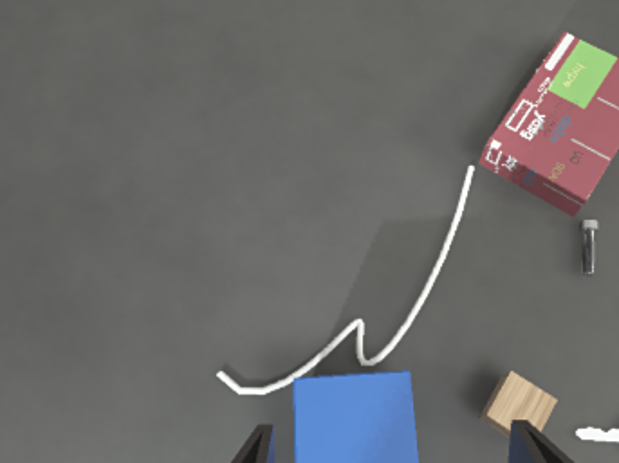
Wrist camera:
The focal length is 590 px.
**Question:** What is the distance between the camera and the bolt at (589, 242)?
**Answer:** Roughly 15.2 inches.

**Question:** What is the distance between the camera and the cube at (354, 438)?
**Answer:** Roughly 12.2 inches.

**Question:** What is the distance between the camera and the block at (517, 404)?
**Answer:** Roughly 13.3 inches.

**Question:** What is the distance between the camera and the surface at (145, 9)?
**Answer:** Roughly 19.9 inches.

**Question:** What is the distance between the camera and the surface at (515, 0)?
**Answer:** Roughly 18.6 inches.

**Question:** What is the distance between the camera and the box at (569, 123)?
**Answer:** Roughly 15.6 inches.

